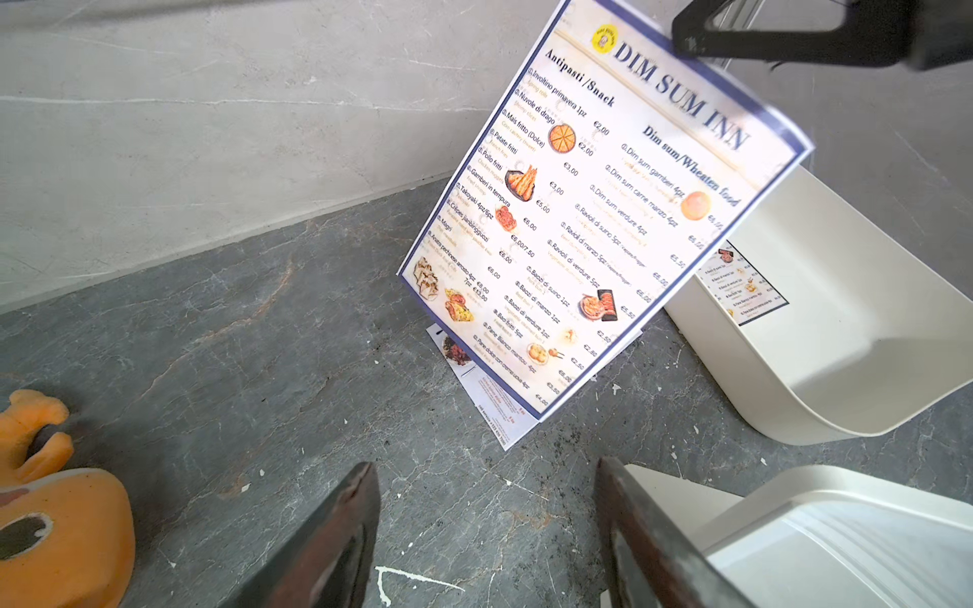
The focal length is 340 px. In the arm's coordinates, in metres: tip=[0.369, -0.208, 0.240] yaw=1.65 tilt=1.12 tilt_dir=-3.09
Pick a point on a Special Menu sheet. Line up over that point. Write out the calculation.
Special Menu sheet: at (626, 153)
Going straight down, the gripper lands at: (469, 537)
Gap right in the image ≈ 0.087 m
Gap up in the image ≈ 0.173 m
Image right, in the arm's axes = (cos(yaw), sin(yaw)) = (cos(1.65), sin(1.65)) = (-0.079, 0.997)
Image up, in the arm's axes = (-sin(yaw), cos(yaw)) = (-0.997, -0.079)
Move = gap right * image right + gap up * image up = 0.087 * (-0.079, 0.997) + 0.173 * (-0.997, -0.079) = (-0.179, 0.073) m
Target = tip + move = (0.369, -0.208) + (-0.179, 0.073) = (0.190, -0.135) m
Distance to move = sqrt((-0.179)^2 + 0.073^2) = 0.193 m
Lined up before moving (within 0.02 m)? 0.193 >= 0.02, so no
